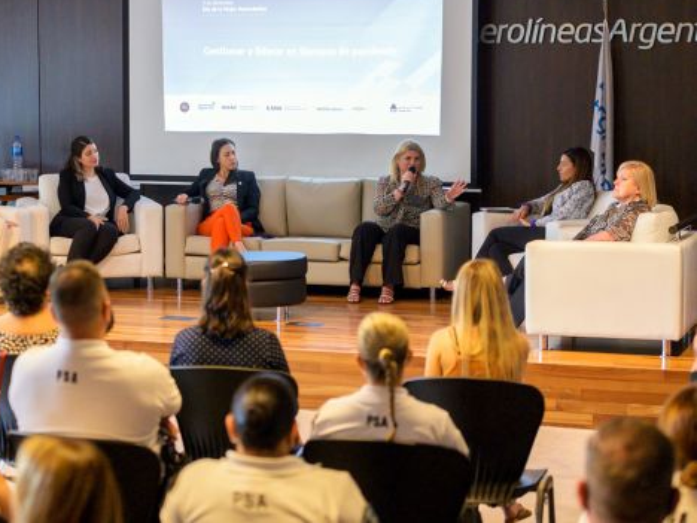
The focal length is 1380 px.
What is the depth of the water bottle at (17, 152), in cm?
1158.6
